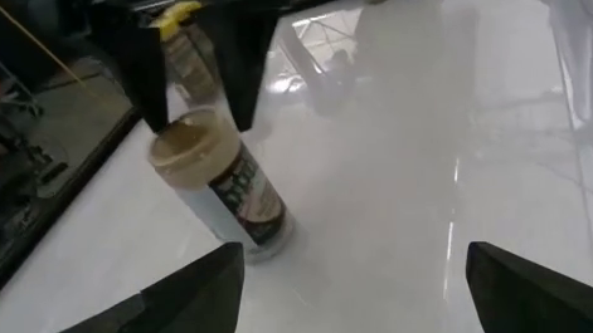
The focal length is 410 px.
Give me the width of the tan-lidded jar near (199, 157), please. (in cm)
5.3 cm.
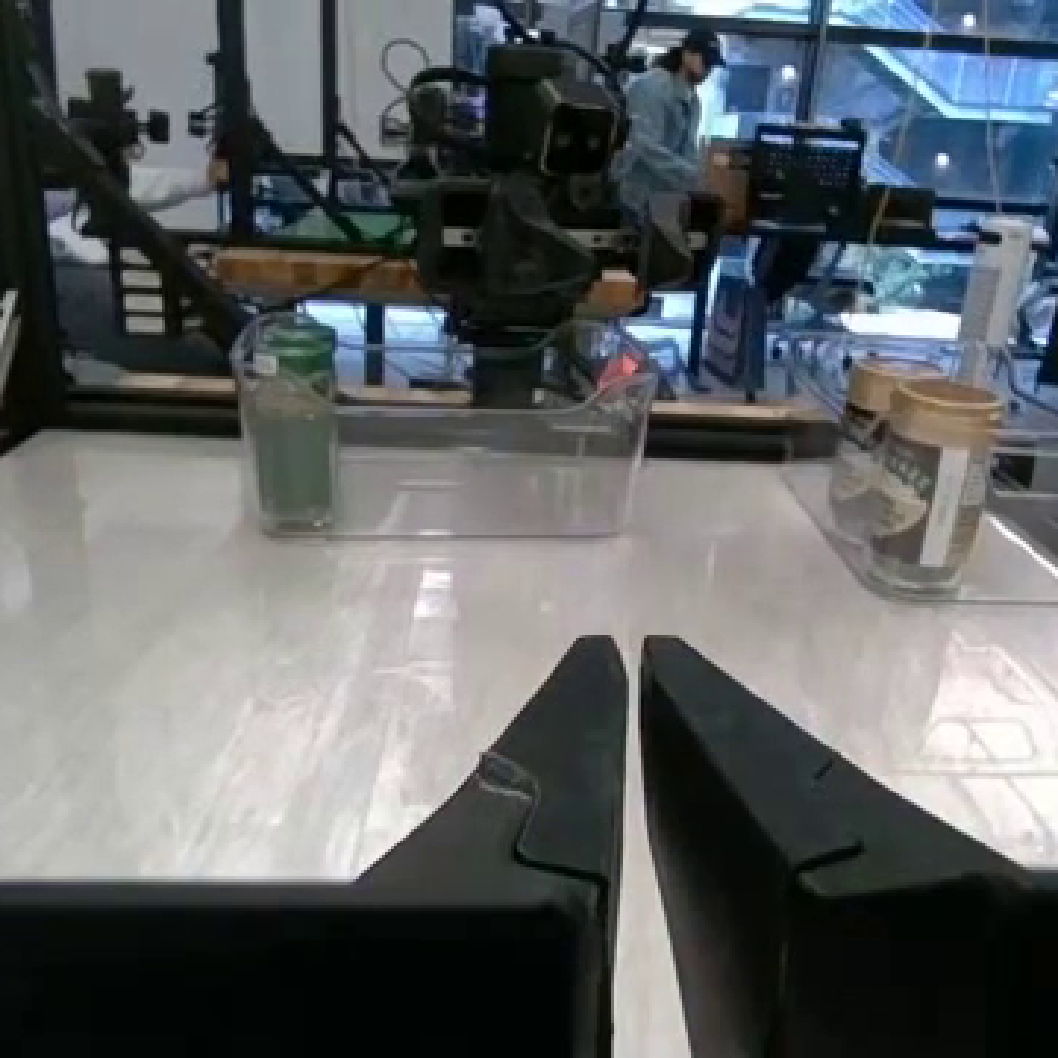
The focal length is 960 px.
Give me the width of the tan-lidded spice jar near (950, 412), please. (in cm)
5.7 cm.
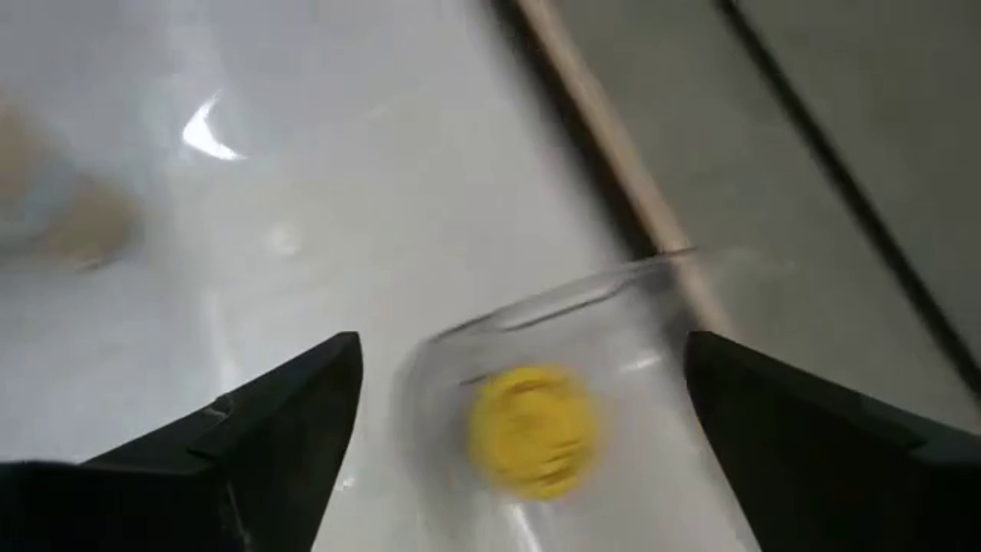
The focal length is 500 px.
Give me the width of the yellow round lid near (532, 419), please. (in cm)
4.9 cm.
